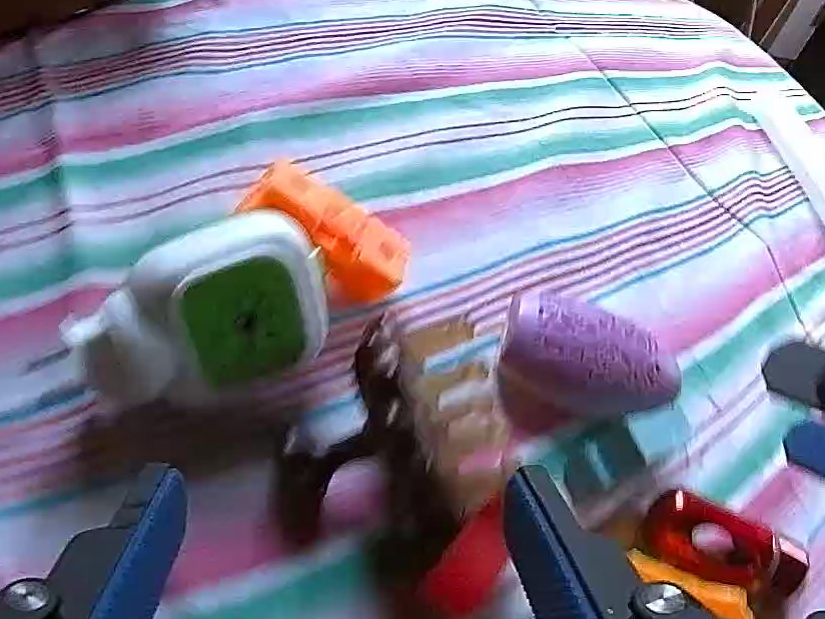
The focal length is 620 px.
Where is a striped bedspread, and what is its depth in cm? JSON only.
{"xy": [448, 91], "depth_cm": 31.4}
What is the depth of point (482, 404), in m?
0.161
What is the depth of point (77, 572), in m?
0.073
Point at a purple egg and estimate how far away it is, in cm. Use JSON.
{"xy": [588, 357], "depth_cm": 20.4}
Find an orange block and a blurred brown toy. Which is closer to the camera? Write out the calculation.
Orange block: at (337, 231), depth ≈ 20.9 cm
Blurred brown toy: at (418, 442), depth ≈ 15.0 cm
Compare the depths: 15.0 < 20.9
Answer: blurred brown toy
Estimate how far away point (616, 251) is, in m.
0.271
